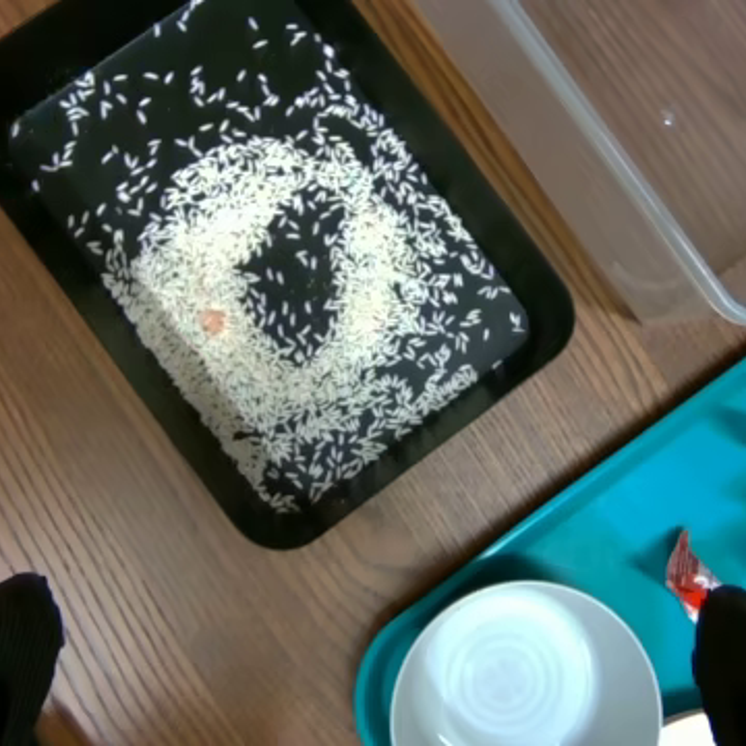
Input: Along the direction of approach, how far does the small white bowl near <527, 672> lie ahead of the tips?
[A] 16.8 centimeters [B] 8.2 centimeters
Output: A
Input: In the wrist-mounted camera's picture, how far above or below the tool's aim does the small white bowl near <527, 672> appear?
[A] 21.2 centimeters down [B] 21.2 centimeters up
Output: A
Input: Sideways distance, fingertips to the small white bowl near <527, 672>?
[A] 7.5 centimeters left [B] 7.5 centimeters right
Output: B
